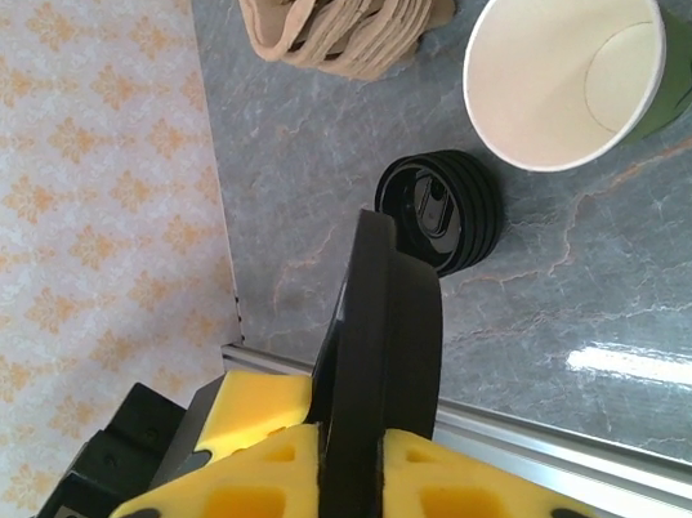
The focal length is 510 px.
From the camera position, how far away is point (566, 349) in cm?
34.8

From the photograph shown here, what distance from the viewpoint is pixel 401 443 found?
8.2cm

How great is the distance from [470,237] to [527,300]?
0.245ft

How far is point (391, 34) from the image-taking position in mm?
325

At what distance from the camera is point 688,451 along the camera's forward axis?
0.978 feet

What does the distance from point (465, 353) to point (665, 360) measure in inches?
6.01

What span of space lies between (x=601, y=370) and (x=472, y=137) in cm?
18.8

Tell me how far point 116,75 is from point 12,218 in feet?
0.78

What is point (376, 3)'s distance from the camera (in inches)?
12.14

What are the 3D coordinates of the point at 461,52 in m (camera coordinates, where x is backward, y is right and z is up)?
(-0.371, 0.086, 0.153)

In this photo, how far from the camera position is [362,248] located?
0.11 metres

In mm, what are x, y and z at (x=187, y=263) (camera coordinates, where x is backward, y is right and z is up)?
(-760, -238, -7)

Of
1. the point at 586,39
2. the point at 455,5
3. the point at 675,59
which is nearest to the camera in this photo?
the point at 675,59

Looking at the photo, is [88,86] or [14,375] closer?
[14,375]

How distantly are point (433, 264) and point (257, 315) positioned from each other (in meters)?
0.37

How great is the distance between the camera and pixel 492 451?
405 mm

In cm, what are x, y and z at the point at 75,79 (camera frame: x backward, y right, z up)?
(-66.3, -35.5, 23.6)

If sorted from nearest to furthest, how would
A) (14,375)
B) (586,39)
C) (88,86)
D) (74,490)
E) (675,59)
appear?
(74,490), (675,59), (586,39), (14,375), (88,86)

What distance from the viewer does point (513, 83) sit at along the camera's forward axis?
26.1 centimetres

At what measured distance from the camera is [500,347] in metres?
0.39

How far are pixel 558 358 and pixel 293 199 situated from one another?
1.090 feet

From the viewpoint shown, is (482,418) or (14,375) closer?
(482,418)

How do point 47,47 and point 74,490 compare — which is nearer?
point 74,490
